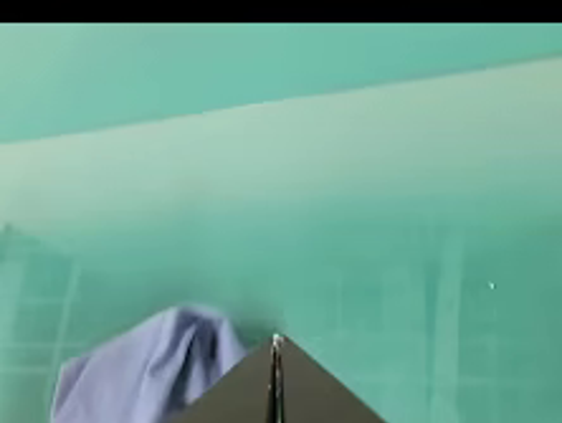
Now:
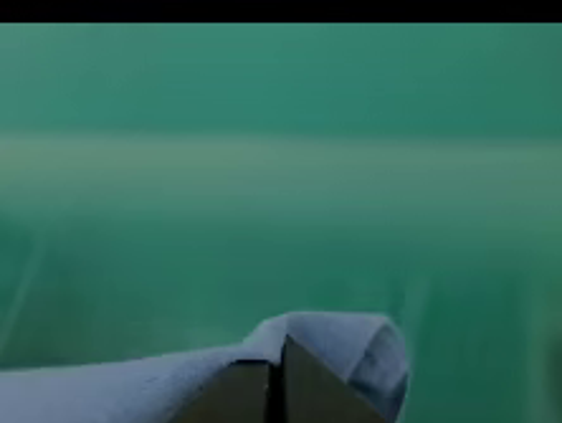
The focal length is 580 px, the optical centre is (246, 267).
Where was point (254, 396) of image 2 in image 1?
on the gripper
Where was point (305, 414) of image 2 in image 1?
on the gripper
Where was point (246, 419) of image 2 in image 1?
on the gripper
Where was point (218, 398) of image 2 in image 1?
on the gripper
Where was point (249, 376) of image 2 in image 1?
on the gripper
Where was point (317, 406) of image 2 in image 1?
on the gripper
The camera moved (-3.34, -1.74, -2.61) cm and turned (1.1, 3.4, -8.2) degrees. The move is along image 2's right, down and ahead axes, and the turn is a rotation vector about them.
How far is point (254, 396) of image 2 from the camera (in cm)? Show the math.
In image 1: it moves with the camera, so can't triangulate
Depth by eye ≈ 12.6 cm
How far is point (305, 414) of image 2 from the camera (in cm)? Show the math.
In image 1: it moves with the camera, so can't triangulate
Depth by eye ≈ 11.8 cm
